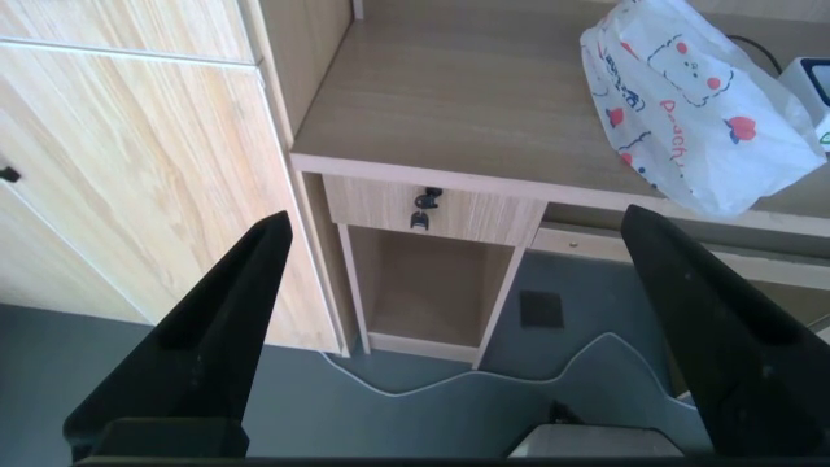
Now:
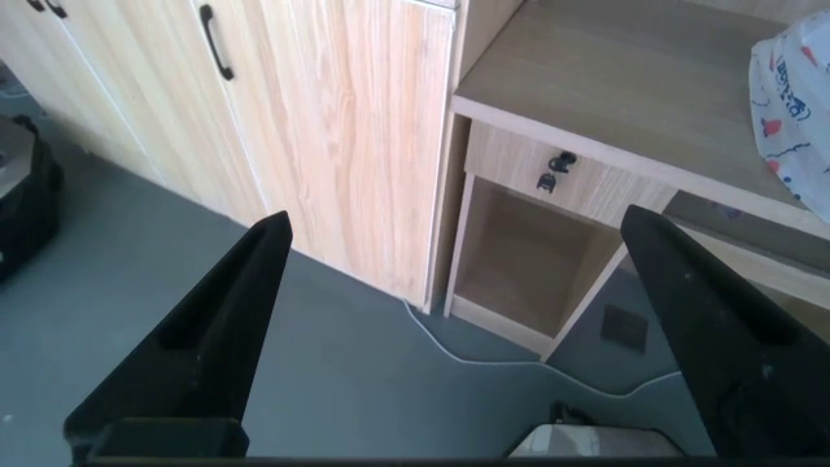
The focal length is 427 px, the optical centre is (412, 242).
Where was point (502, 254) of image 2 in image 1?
[408, 274]
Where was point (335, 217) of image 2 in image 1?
hidden
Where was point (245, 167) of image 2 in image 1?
[85, 264]
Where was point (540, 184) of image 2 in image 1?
[413, 223]
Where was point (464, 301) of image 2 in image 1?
[381, 336]
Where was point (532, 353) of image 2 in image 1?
[462, 364]
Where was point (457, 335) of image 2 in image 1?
[383, 370]
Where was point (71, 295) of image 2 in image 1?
out of view
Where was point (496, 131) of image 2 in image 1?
[350, 181]
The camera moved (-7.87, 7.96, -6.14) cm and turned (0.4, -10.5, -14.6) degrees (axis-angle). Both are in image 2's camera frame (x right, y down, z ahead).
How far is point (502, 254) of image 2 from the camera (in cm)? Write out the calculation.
Match in image 1: (408, 274)
Lens distortion: small
Without the rotation = (408, 274) rotated by (-0.4, 10.5, 14.6) degrees = (478, 285)
Disparity in y = 285 - 254 = 31 px
Pixels from centre = 285 - 242 = 43 px
Depth = (focal length × move down - pixels from centre × move ahead) / disparity = (427 × 7.96 - 43 × (-6.14)) / 31 = (3398.92 - (-264.02)) / 31 = 3662.94 / 31 = 118.2 cm
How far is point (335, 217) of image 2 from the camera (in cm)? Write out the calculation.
Match in image 1: hidden, so can't triangulate
Depth ≈ 97.1 cm
